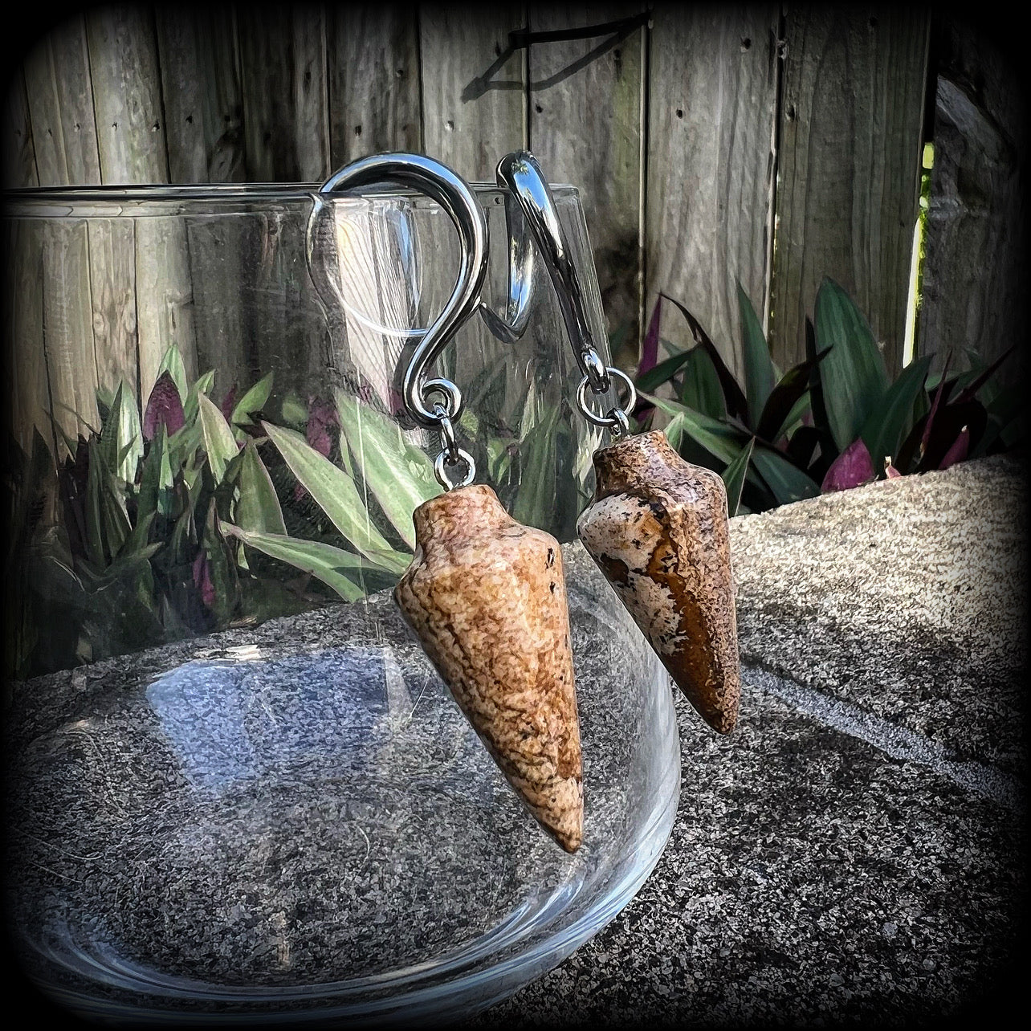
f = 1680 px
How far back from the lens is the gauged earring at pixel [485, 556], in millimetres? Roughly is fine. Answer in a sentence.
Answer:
The distance between the camera and the gauged earring at pixel [485, 556] comes out to 166 millimeters.
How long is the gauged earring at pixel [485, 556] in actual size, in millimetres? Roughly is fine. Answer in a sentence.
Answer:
The object referred to as the gauged earring at pixel [485, 556] is roughly 72 millimeters long.
